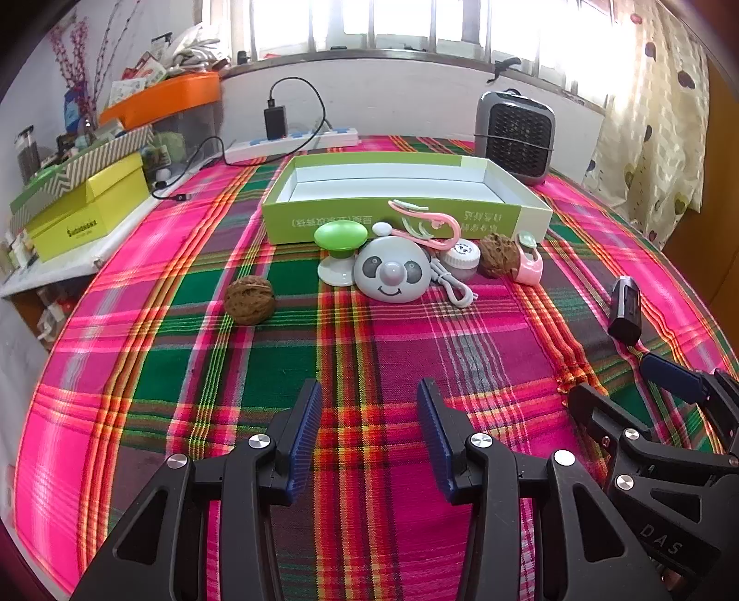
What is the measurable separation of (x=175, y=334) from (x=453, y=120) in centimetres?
69.9

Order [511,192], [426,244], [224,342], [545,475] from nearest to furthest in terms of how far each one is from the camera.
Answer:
[545,475]
[224,342]
[426,244]
[511,192]

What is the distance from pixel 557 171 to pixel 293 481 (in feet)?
2.256

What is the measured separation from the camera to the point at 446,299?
0.558ft

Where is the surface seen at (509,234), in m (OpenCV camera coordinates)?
(0.119, -0.068, 0.214)

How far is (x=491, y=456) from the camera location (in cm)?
6.8

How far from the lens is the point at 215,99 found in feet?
1.393

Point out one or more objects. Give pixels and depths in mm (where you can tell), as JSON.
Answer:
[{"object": "empty green box", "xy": [407, 217], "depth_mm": 170}, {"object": "black charger", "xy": [276, 121], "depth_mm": 415}, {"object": "white cord", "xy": [455, 289]}, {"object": "orange tray", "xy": [162, 100]}, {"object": "green knob", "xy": [341, 238], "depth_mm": 163}, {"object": "walnut", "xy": [497, 248], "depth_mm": 169}]

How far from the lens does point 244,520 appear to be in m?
0.046

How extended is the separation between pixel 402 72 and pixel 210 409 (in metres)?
0.703

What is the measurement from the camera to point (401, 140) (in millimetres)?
503

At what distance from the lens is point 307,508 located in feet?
0.294

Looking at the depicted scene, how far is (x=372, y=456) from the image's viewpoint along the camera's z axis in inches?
4.17

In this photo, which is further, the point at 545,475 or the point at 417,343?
the point at 417,343

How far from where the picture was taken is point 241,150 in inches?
16.60

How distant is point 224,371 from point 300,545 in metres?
0.093

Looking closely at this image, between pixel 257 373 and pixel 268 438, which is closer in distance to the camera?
pixel 268 438

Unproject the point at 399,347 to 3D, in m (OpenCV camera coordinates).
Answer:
(0.016, 0.017, 0.145)
